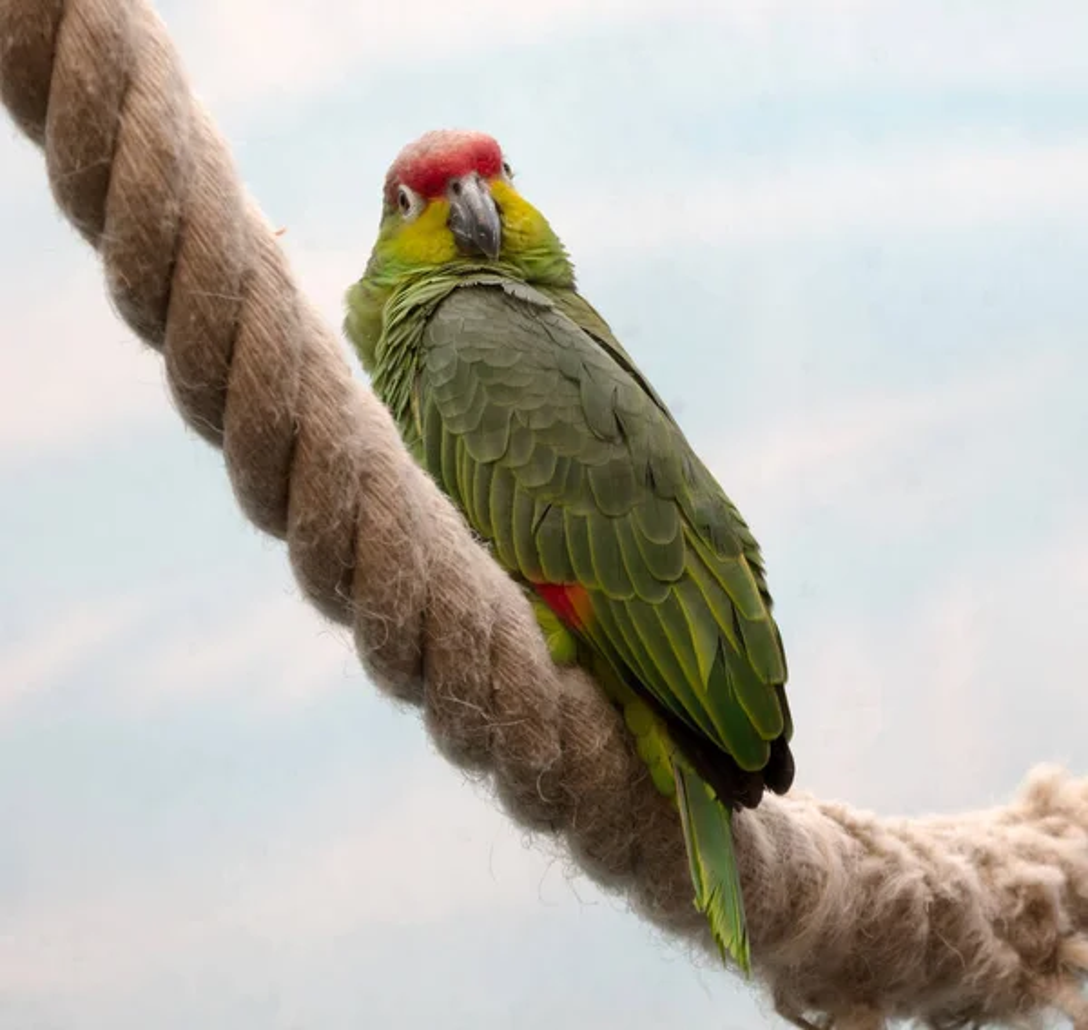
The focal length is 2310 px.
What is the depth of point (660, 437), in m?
0.844
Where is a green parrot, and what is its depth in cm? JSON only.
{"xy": [577, 486], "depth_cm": 83.3}
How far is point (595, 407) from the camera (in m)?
0.842
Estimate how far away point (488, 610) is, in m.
0.765
